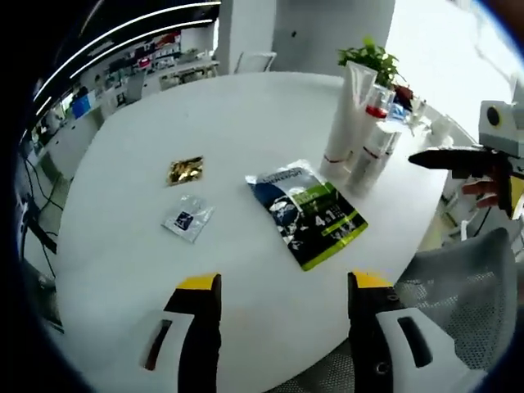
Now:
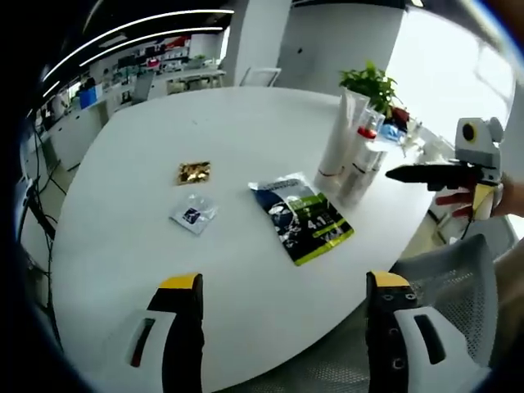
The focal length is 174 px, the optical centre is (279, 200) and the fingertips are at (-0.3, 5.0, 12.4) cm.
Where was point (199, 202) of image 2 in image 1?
[192, 203]
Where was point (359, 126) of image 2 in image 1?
[367, 104]
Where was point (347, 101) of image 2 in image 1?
[352, 75]
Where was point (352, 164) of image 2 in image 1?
[363, 147]
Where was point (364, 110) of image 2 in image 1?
[372, 86]
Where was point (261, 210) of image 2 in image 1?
[261, 208]
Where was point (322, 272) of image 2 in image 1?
[335, 274]
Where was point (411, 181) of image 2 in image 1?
[435, 167]
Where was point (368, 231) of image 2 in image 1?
[383, 222]
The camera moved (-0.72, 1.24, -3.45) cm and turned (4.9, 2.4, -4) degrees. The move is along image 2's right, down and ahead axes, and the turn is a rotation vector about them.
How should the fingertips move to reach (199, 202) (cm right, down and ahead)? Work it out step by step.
Same point in image 1: (192, 203)
Lens distortion: too large to triangulate
Depth by eye ≈ 25.4 cm
Right of the camera ≈ -12.5 cm
Down from the camera ≈ 0.2 cm
Offset = (right, down, depth) − fingertips = (-12.5, 0.2, 25.4) − (-0.3, 5.0, 12.4) = (-12.2, -4.8, 13.0) cm
Between the fingers? no
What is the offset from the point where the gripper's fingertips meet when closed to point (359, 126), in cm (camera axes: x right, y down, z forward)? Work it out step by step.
Same point in image 1: (367, 104)
Lens distortion: too large to triangulate
Depth by eye ≈ 25.6 cm
Right of the camera ≈ 13.7 cm
Down from the camera ≈ -12.7 cm
Offset = (right, down, depth) − fingertips = (13.7, -12.7, 25.6) − (-0.3, 5.0, 12.4) = (14.0, -17.7, 13.2) cm
Between the fingers? no
